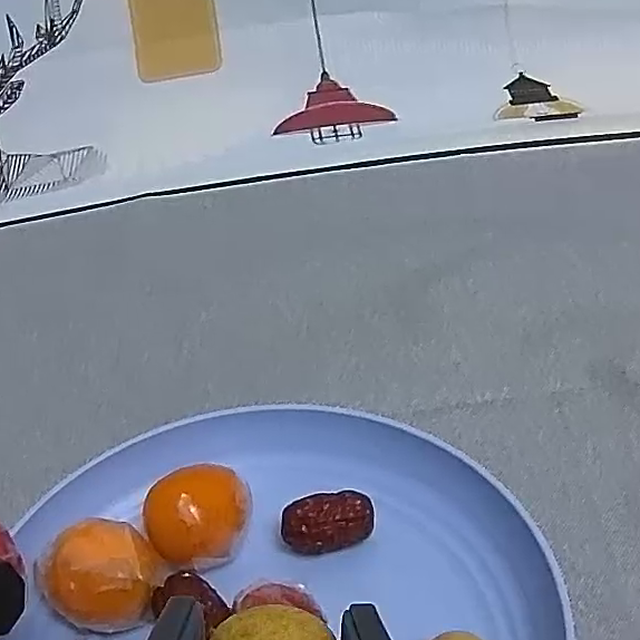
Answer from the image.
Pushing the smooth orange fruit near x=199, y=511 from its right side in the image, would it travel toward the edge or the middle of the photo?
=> the edge
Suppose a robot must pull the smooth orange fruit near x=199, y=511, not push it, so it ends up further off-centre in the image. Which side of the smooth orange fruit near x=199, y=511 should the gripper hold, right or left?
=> left
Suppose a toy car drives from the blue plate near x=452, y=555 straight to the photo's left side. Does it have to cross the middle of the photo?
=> yes
